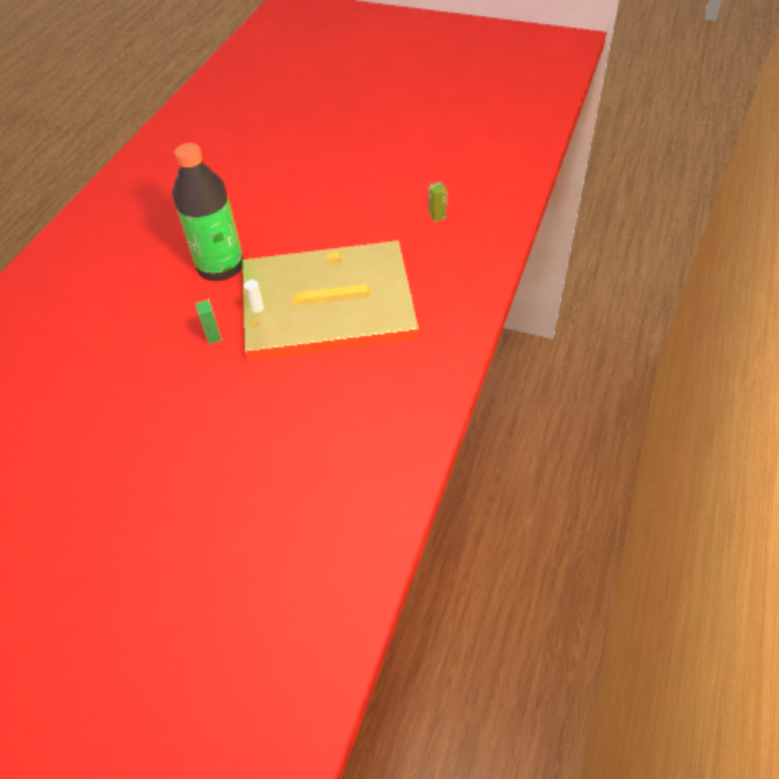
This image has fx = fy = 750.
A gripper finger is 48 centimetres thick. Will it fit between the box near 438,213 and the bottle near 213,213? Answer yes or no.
No.

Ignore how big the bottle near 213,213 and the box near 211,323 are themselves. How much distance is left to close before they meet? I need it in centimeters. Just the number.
9

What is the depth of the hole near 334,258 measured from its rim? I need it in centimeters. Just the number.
1

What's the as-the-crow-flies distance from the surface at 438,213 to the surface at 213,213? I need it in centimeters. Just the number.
32

